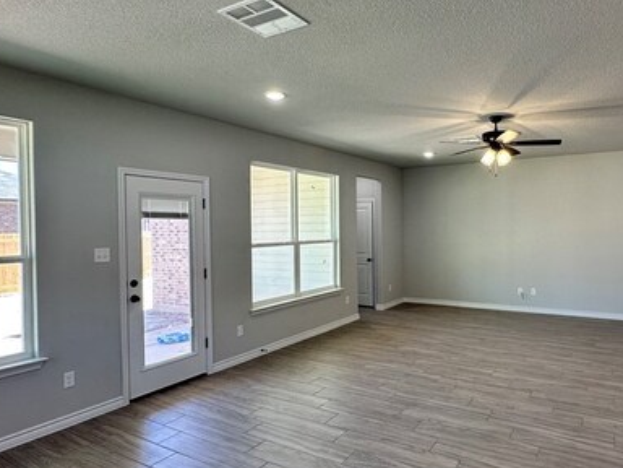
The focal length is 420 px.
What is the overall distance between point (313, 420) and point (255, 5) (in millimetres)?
2888

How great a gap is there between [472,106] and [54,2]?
308cm

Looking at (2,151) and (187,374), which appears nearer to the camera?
(2,151)

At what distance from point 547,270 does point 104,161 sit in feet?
20.8

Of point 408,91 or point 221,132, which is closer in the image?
point 408,91

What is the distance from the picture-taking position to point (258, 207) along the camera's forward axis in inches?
215

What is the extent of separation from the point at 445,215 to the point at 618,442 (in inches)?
214

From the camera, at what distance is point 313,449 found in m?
2.95

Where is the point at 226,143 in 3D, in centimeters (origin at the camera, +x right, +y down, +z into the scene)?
(-87, -99, 492)

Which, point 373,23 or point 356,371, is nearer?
point 373,23

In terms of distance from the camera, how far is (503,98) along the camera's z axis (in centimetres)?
346

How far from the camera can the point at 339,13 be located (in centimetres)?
226

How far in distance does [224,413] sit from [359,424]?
114 cm

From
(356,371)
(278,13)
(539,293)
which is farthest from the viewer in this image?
(539,293)

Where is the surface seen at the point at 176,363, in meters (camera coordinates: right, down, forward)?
(-1.25, 1.25, 4.45)

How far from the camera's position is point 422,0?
2051mm

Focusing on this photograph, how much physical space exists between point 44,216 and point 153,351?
1.52 metres

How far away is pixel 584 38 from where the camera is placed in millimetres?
2268

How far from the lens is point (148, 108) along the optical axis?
4235 millimetres

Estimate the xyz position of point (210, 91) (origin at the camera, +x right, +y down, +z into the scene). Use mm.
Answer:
(-803, -1198, 3792)

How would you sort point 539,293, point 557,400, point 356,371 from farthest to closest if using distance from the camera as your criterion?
point 539,293 > point 356,371 > point 557,400

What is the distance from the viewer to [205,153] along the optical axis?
472 cm

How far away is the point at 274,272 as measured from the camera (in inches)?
224
